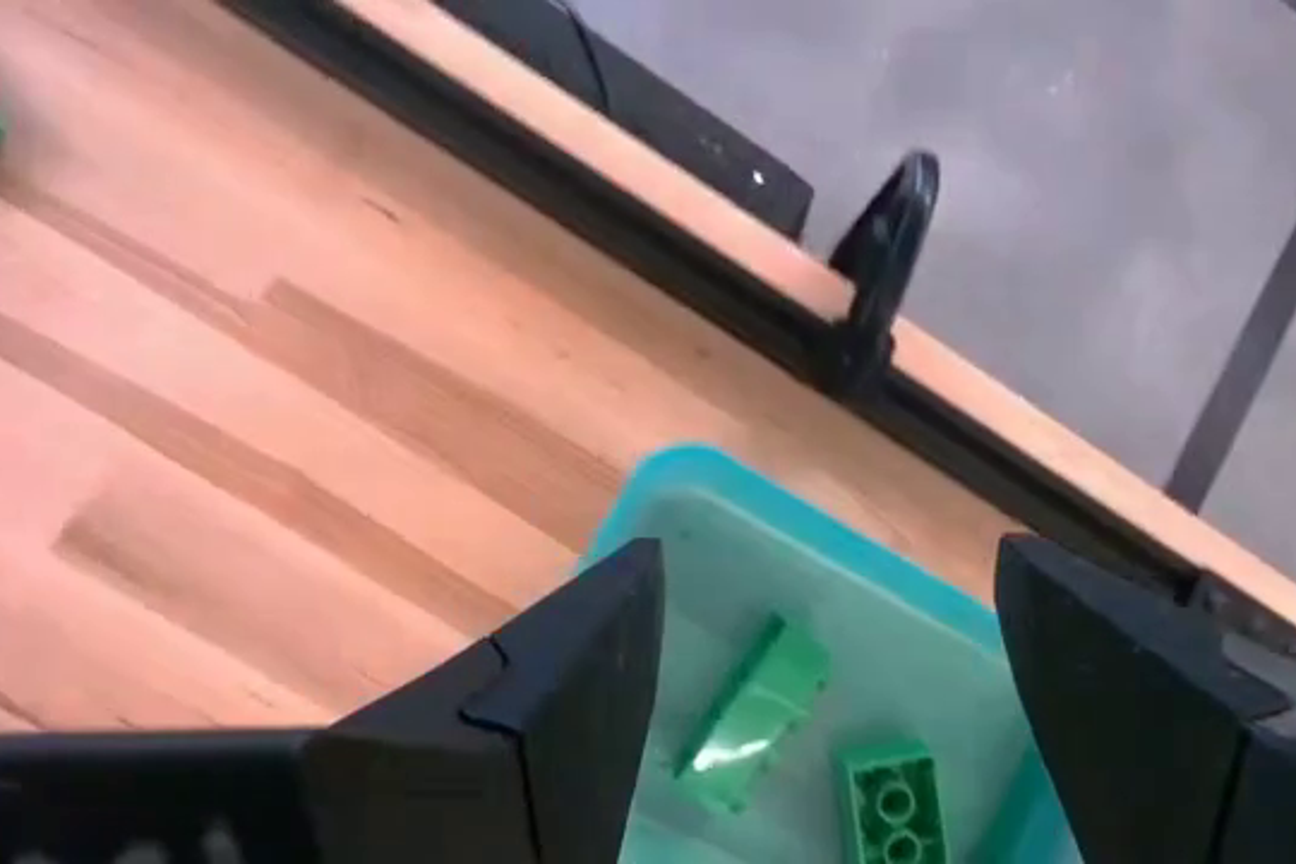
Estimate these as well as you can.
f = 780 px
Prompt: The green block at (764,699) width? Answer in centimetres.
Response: 2.8 cm

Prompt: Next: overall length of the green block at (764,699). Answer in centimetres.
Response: 7.0 cm

